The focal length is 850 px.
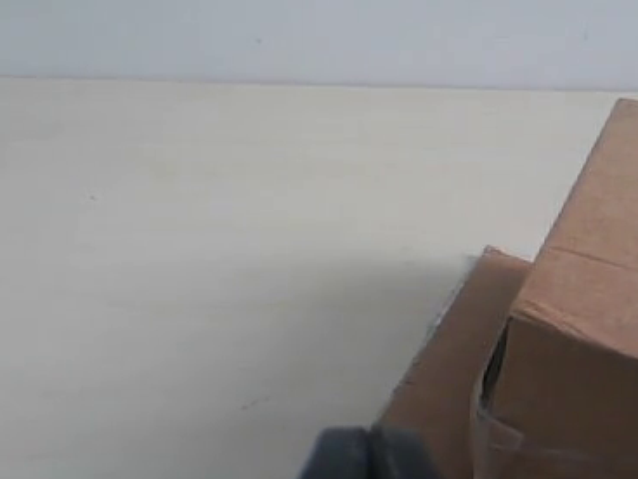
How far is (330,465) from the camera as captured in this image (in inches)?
4.00

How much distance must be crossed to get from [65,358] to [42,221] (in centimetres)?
12.6

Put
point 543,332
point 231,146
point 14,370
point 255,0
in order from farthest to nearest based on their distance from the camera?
point 255,0, point 231,146, point 14,370, point 543,332

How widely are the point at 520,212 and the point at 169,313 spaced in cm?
22.4

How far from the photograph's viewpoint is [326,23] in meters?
0.654

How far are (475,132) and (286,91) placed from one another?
153 mm

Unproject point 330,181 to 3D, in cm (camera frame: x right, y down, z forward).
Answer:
(0.7, -3.7, 55.0)

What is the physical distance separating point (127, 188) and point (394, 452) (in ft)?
1.493

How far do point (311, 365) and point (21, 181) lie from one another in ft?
0.810

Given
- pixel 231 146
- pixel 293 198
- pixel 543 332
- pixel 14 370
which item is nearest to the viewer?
pixel 543 332

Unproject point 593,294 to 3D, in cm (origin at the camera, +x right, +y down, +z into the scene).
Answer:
(8.8, 1.7, 26.9)

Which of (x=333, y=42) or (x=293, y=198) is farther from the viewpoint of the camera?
(x=333, y=42)

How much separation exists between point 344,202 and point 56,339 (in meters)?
0.194

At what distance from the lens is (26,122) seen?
2.009 feet

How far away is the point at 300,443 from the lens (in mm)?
361

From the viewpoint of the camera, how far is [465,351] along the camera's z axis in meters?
0.404

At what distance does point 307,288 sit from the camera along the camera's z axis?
45.3 centimetres

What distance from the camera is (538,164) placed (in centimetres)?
57.6

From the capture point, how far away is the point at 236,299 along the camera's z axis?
444 mm

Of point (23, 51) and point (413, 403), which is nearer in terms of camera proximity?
point (413, 403)

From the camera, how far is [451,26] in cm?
65.6

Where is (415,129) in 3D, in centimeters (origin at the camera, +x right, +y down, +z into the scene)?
(7.0, -8.0, 61.8)
